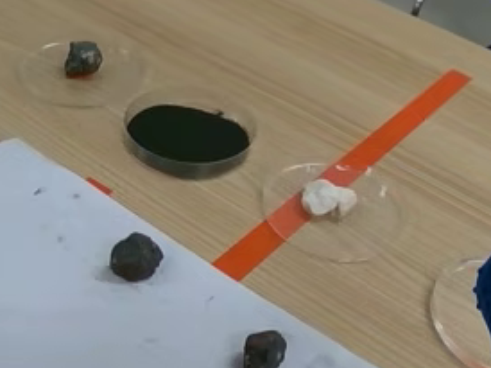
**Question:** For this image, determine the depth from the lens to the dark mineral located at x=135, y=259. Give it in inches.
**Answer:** 14.7 in

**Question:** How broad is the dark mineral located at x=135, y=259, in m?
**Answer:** 0.026 m

